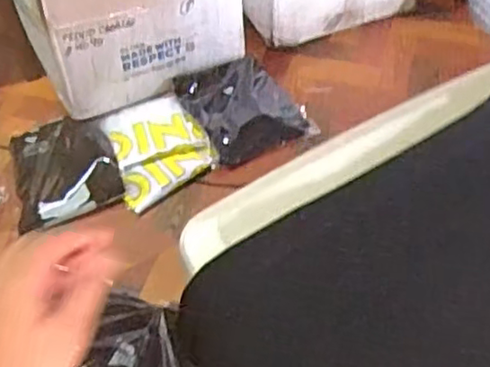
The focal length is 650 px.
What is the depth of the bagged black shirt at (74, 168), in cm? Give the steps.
Endpoints: (16, 191), (114, 154)
Actual size ≈ 21.7 cm
Apparent size = √((114 − 16)² + (191 − 154)²) = 105 px
Distance from the camera = focal length × actual size / apparent size = 650 × 21.7 / 105 = 134.3 cm
